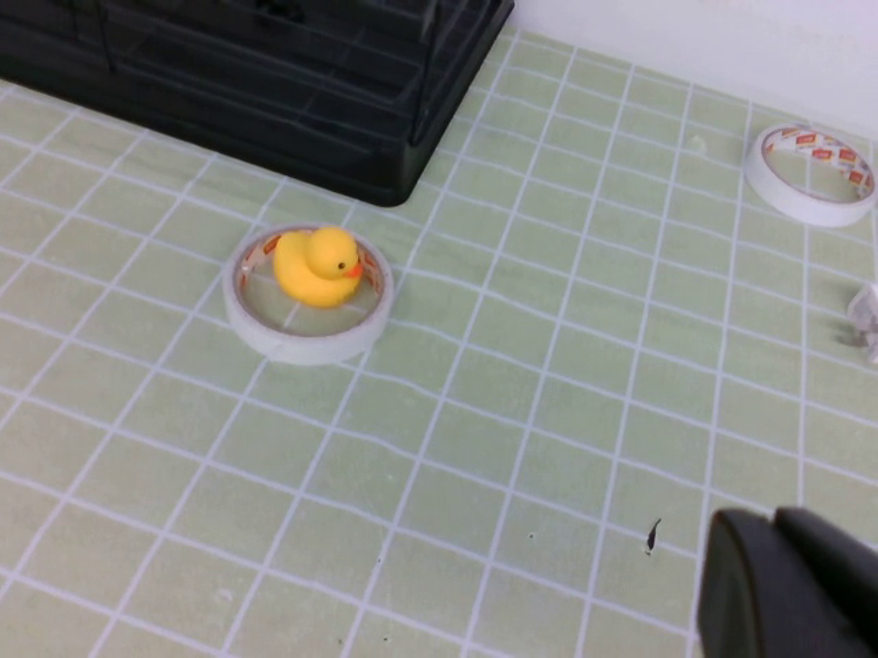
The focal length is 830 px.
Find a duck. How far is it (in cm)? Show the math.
Pixel: (318, 267)
Edges: (273, 267), (361, 267)
Apparent size = 361 - 273 = 88 px
Real size: about 5.0 cm
Depth = focal length * real size / apparent size = 830 * 5.0 / 88 = 47.2 cm
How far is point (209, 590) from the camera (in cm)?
36.2
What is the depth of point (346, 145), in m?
0.505
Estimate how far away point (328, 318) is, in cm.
46.2
